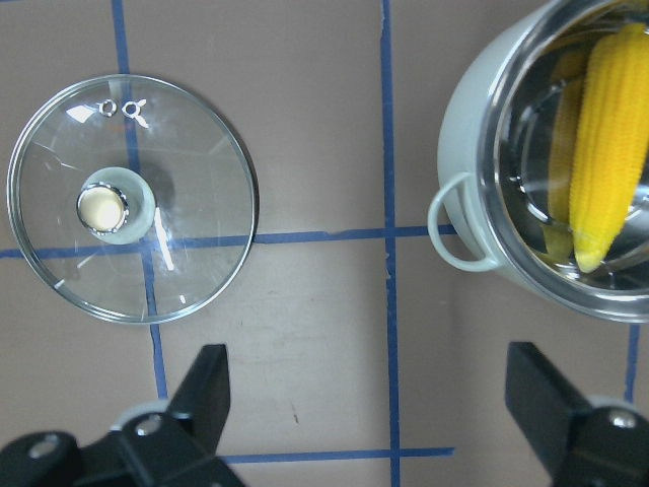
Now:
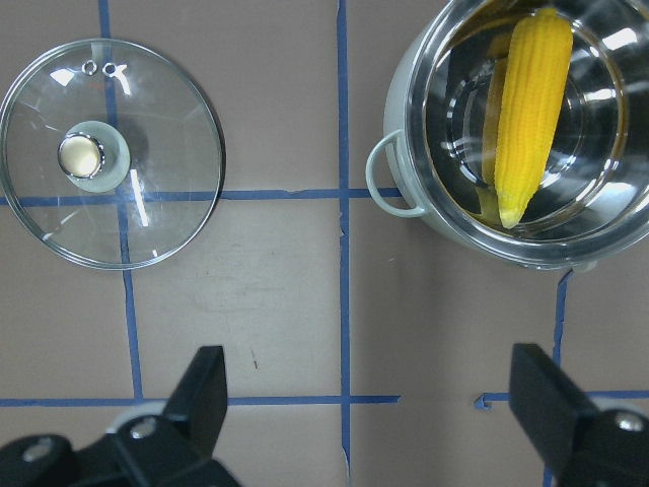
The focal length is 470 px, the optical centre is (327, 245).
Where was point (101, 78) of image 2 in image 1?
[121, 119]
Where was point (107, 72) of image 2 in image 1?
[128, 112]
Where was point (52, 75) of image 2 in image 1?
[68, 112]
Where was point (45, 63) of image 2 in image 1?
[59, 103]
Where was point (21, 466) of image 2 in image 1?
on the gripper
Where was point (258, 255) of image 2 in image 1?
[296, 302]
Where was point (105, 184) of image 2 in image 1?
[130, 235]
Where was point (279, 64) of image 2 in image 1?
[315, 94]
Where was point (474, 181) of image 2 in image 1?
[542, 219]
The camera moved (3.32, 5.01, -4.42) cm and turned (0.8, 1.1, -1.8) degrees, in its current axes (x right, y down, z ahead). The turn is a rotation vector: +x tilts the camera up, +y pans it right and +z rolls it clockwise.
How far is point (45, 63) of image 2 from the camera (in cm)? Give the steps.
In image 1: (59, 103)
Lens distortion: small
With the camera's turn undone = (59, 103) rotated by (-0.8, -1.1, 1.8) degrees = (53, 100)
Parallax in y = 100 − 63 = 37 px
Pixels from centre = 100 − 245 = -145 px
Depth = (focal length × move down − pixels from centre × move ahead) / parallax = (470 × 5.01 − (-145) × (-4.42)) / 37 = (2354.7 − 640.9) / 37 = 1713.8 / 37 = 46.3 cm
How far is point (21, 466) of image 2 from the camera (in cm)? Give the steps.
In image 1: it moves with the camera, so can't triangulate
Depth ≈ 8.7 cm
